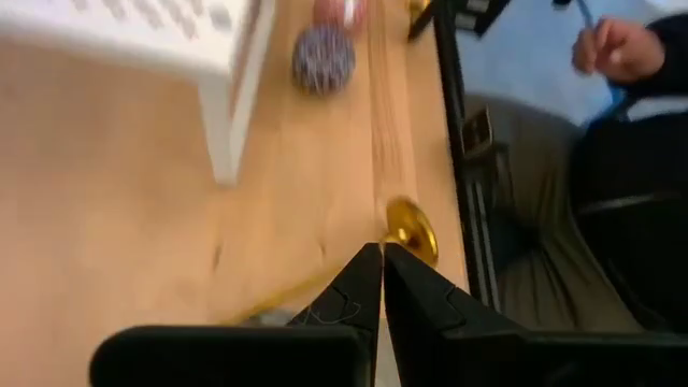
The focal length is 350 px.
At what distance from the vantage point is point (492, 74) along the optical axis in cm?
172.7

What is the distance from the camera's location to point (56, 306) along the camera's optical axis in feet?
0.796

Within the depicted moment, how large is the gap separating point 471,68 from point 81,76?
67.28 inches

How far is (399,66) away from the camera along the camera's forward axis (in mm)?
419

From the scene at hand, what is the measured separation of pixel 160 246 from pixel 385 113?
0.258m

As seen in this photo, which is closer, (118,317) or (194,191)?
(118,317)

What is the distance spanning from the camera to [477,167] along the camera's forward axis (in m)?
0.388

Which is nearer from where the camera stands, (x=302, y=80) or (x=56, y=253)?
(x=56, y=253)

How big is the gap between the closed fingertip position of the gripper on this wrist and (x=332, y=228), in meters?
0.214

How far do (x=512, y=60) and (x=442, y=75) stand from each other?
1664 millimetres

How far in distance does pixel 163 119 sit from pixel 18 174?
0.369 feet

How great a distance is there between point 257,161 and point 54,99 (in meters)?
0.176

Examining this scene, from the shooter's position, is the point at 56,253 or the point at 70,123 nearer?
the point at 56,253

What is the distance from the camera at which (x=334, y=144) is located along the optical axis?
355 millimetres

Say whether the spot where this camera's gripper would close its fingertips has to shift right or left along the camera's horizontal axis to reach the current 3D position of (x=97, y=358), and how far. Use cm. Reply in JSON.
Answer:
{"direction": "left", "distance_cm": 3.6}

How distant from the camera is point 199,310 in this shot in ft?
0.877

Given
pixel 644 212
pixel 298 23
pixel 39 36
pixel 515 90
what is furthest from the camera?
pixel 515 90

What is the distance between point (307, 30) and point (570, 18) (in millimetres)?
2464

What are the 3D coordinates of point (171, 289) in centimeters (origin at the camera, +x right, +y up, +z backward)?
(-13.6, -7.1, -26.7)

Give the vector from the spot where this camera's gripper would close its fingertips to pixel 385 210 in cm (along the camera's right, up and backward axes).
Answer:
(2.8, 0.6, -23.5)

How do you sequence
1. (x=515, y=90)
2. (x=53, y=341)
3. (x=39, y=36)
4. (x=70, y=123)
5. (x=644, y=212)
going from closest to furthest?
(x=39, y=36) → (x=53, y=341) → (x=70, y=123) → (x=644, y=212) → (x=515, y=90)

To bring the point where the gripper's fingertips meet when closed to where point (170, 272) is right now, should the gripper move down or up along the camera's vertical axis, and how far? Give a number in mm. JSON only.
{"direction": "down", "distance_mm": 40}

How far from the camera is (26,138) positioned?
0.276 m

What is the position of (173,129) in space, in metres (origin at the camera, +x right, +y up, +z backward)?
(-0.157, 0.061, -0.313)

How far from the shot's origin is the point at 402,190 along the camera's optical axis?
14.11 inches

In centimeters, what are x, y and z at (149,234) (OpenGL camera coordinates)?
(-15.8, -3.0, -27.6)

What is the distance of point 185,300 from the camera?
0.267 metres
